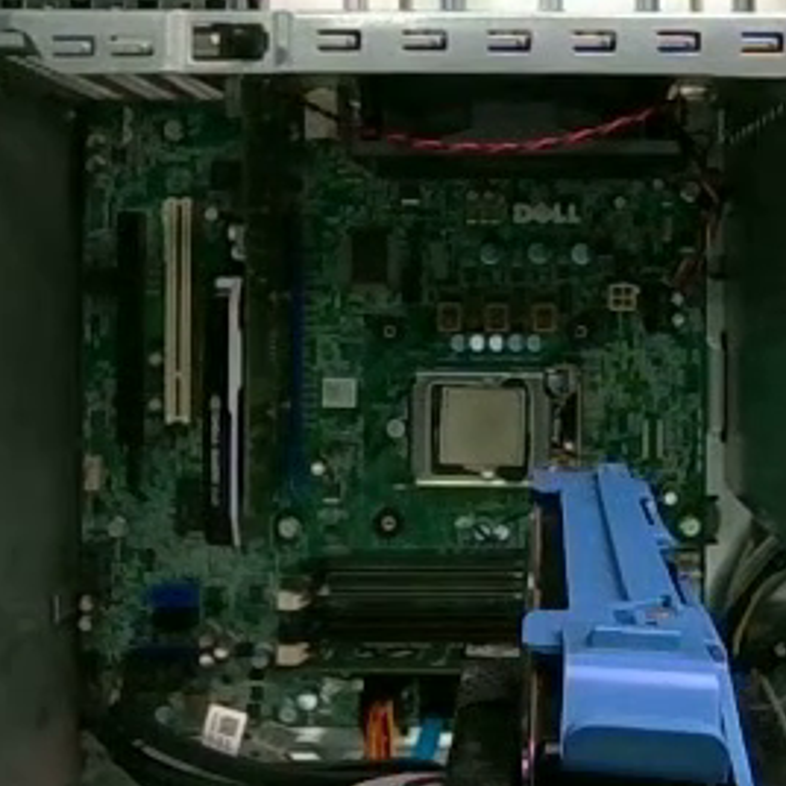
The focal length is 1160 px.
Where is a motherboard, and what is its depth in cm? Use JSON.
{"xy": [347, 344], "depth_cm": 45.1}
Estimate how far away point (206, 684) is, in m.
0.44
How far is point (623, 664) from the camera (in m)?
0.13
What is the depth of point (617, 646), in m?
0.14
